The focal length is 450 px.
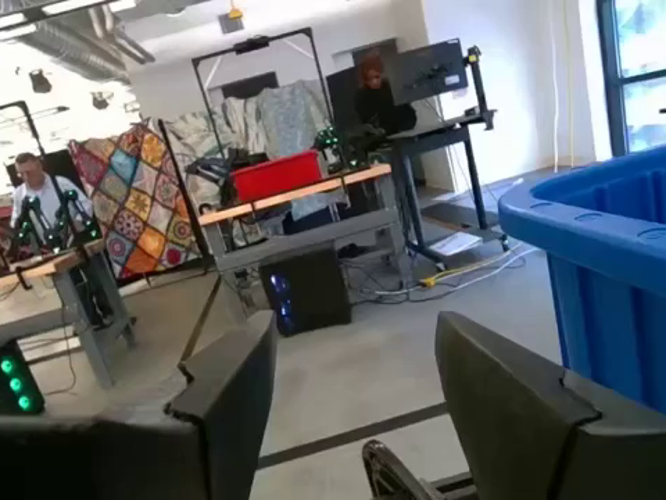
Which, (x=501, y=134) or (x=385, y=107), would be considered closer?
(x=385, y=107)

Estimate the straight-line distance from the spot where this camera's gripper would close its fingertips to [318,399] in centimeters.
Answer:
210.1

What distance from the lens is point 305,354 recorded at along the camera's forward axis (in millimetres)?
2549

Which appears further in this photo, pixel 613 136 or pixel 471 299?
pixel 613 136

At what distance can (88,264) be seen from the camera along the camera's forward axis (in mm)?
3068

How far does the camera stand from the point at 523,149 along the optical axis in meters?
5.34

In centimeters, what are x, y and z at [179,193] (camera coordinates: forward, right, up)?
(514.6, -178.4, 65.1)

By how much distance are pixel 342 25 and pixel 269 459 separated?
17.571ft

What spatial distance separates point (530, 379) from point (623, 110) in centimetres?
605.1

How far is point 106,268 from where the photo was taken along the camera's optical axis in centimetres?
320.9

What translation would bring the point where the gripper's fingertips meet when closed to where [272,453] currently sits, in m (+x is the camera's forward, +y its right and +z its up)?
(1.693, -0.254, -0.807)

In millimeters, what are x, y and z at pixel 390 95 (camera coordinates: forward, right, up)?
(3089, 389, 1057)

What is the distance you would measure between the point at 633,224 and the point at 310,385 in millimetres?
2175

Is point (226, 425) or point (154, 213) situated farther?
point (154, 213)

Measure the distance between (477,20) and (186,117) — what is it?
346.7 cm

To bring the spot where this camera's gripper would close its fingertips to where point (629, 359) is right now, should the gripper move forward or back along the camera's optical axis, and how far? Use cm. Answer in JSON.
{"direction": "forward", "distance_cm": 9.0}

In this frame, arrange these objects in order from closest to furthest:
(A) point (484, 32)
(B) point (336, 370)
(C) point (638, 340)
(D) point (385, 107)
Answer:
1. (C) point (638, 340)
2. (B) point (336, 370)
3. (D) point (385, 107)
4. (A) point (484, 32)

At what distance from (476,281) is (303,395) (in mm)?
1433

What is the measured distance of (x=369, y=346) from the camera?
2.47 m

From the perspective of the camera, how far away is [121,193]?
5.15 metres

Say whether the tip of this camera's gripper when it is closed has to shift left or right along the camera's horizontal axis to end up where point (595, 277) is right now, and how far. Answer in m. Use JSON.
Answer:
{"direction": "right", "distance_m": 0.112}

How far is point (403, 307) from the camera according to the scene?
9.379 ft

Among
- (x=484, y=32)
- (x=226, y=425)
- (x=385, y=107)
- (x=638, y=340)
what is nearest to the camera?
(x=226, y=425)

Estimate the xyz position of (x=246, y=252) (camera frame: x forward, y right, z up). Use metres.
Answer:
(2.920, -0.570, -0.014)

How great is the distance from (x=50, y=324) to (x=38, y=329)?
0.07 m

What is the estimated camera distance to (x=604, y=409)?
0.06 meters

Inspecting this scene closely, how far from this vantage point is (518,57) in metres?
5.17
